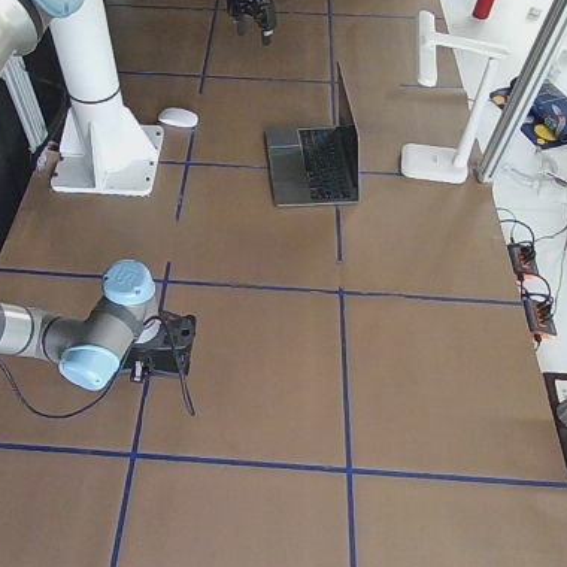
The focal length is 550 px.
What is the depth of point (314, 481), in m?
0.995
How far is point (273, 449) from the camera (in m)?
1.030
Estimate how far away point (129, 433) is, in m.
1.046
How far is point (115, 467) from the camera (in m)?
1.010
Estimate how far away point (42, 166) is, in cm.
146.3
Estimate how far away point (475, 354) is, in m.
1.147
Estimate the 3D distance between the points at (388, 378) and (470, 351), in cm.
19.1
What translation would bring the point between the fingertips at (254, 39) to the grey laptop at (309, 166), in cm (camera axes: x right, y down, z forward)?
15.0, 29.1, 9.7
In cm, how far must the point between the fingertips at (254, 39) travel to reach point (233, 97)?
29.4
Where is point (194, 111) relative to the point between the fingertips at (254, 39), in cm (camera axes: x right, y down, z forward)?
-16.6, 10.1, 22.1
